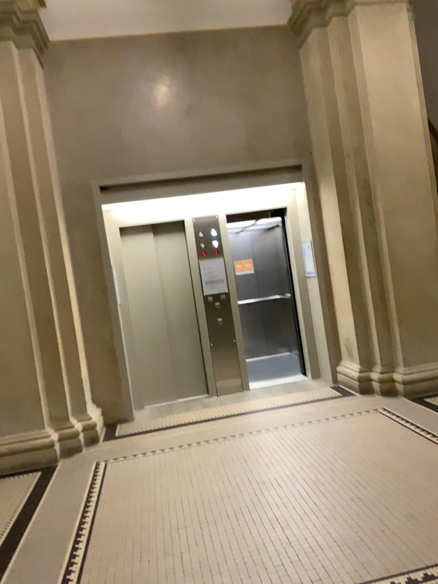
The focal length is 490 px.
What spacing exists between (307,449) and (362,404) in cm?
106

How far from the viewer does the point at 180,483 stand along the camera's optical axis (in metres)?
3.50

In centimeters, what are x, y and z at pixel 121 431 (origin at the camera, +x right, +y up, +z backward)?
(-98, -147, -490)

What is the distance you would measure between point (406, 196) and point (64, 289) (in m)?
3.57

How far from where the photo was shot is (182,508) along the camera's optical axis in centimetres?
311

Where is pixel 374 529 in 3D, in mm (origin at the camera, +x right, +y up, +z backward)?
(830, -1296, -2586)

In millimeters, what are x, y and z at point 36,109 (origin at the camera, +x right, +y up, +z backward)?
(-1784, 1731, -4781)

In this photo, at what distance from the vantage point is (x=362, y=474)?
3.25 m

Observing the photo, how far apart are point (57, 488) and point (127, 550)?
126 cm

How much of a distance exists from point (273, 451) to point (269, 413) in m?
1.02

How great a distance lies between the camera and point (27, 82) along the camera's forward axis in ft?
15.5

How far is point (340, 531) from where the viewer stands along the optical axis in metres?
2.60

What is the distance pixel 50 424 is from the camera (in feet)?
15.1

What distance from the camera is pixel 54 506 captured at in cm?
338

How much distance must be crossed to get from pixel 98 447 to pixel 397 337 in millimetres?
3100

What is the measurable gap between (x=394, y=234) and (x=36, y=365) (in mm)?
3730

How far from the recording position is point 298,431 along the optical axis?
4.25 meters

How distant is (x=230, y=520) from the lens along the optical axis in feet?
9.44
